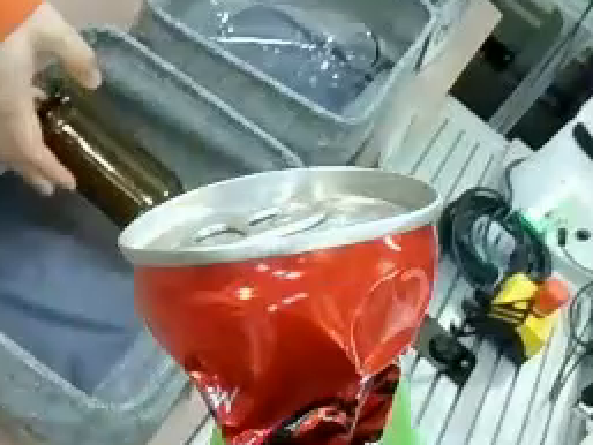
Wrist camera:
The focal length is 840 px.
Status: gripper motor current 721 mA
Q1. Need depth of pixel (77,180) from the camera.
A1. 54.7 centimetres

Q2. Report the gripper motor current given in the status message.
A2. 721 mA

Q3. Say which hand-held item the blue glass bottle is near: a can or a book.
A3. A can, but the bottle is brown.

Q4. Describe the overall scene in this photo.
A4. A crumpled red drink can with a silver top is held up close to the camera, with bits of green visible beneath it. Behind it, a hand holds a brown glass bottle near several grey bins, one of which has clear, shiny items in it. On the right, black cables and a yellow device with a red-orange part rest on a ridged light-coloured surface.

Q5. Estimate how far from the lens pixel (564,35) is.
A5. 215.7 centimetres

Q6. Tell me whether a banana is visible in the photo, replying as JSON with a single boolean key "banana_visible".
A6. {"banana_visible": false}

